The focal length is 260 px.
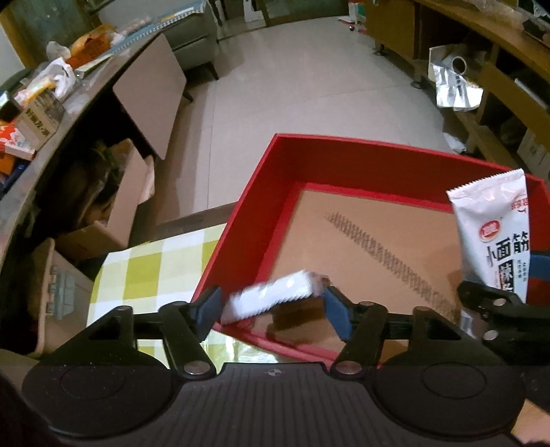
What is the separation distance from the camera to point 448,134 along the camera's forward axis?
0.59 m

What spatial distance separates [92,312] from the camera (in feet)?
0.83

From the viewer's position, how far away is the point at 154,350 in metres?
0.21

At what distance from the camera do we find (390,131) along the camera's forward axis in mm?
644

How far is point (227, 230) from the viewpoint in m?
0.18

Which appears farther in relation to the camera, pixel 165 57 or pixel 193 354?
pixel 165 57

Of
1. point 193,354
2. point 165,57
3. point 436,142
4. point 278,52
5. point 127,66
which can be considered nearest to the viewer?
point 193,354

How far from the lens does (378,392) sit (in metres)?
0.05

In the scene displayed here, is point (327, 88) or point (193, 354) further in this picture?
point (327, 88)

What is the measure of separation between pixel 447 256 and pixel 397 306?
68mm

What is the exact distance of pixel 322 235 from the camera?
23.6 centimetres

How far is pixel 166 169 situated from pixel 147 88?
0.914ft

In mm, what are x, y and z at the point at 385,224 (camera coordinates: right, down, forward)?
(105, -7, 225)

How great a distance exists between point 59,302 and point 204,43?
1117 millimetres

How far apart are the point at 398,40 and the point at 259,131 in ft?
2.14

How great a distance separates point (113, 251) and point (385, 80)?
104.0cm

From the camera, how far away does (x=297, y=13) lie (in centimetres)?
148.3

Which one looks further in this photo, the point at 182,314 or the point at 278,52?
the point at 278,52

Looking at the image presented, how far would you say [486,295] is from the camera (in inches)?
3.90

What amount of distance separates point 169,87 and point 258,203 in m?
0.80

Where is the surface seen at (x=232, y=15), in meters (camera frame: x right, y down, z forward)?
(-0.458, -2.389, 2.056)

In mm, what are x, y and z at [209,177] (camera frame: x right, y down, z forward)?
(-182, -153, 702)

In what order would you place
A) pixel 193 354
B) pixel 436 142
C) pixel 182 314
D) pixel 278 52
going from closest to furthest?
pixel 193 354
pixel 182 314
pixel 436 142
pixel 278 52
